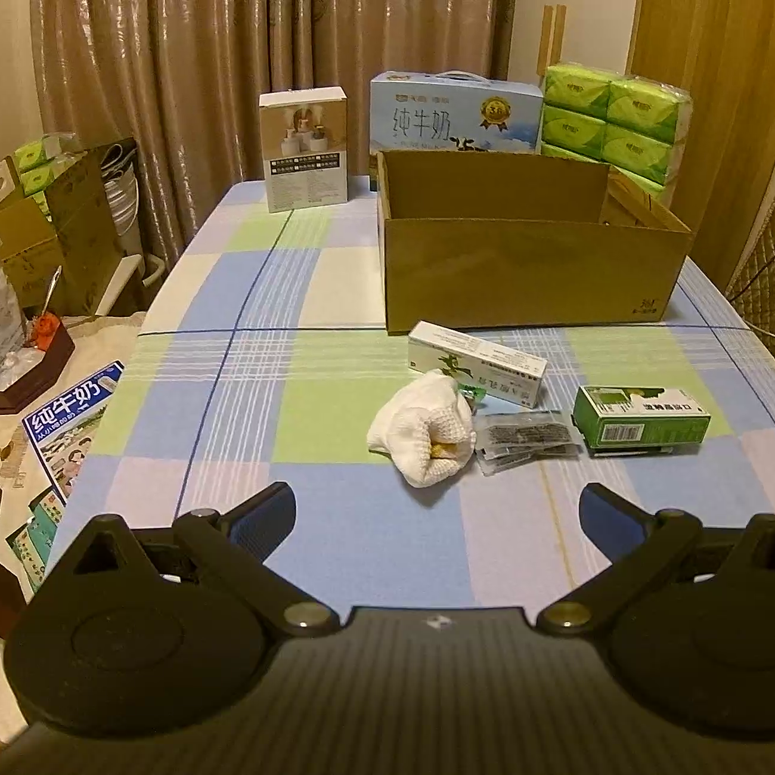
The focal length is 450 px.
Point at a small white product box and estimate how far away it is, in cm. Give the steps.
Location: (511, 375)
Endpoints: (408, 342), (540, 384)
Size in the image = √((540 − 408)² + (384 − 342)²) = 139 px
Physical size ≈ 12.5 cm
Depth = focal length × physical size / size in the image = 450 × 12.5 / 139 = 40.5 cm
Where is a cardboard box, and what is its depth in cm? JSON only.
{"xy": [487, 240], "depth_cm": 39.1}
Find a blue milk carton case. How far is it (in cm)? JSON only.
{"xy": [465, 111], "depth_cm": 60.5}
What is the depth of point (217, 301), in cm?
47.9
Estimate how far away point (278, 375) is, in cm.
40.6
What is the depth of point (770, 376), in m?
0.451
